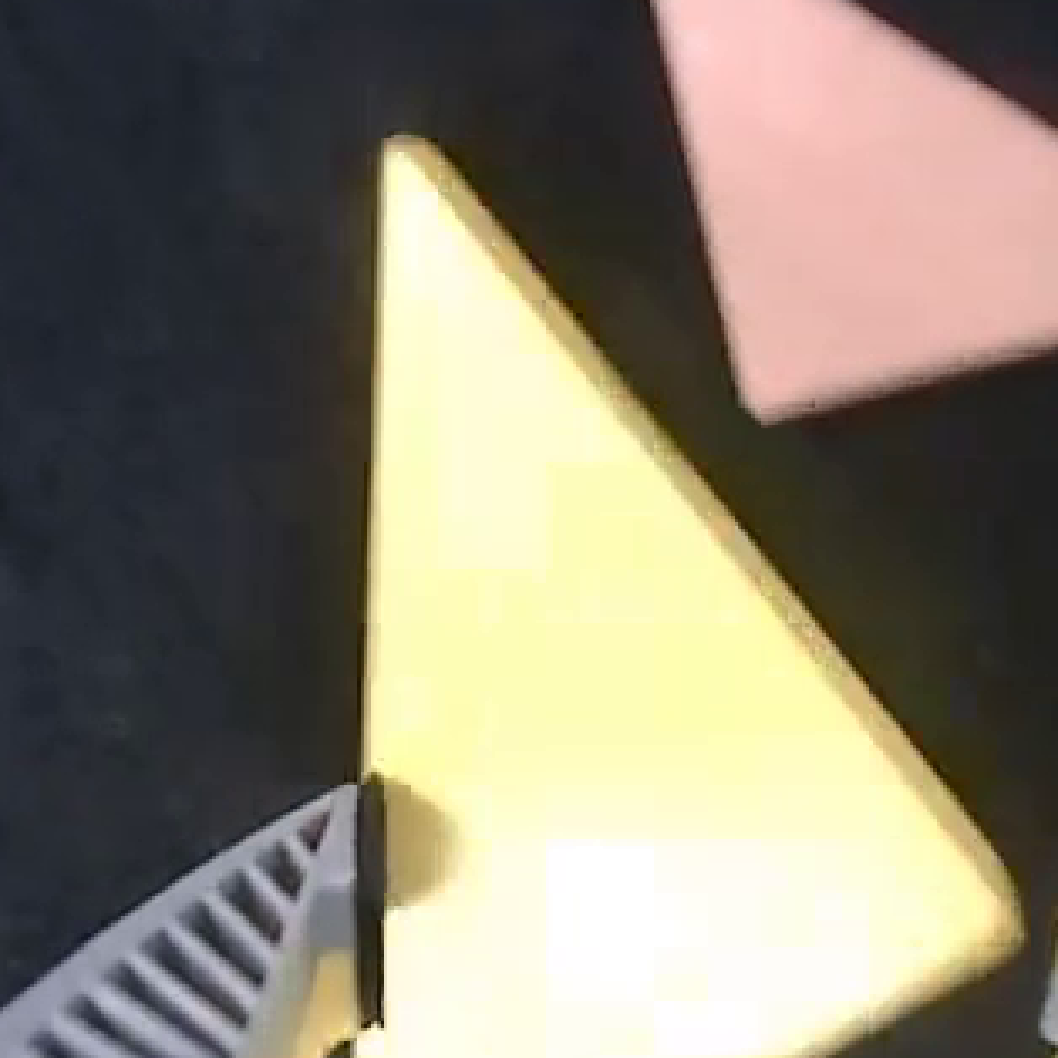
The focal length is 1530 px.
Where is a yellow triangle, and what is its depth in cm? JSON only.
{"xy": [682, 867], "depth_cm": 10.9}
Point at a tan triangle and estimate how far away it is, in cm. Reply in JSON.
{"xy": [908, 234], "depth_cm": 10.1}
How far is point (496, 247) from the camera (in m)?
0.101
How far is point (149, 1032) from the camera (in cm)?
9.5
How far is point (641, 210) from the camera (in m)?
0.102
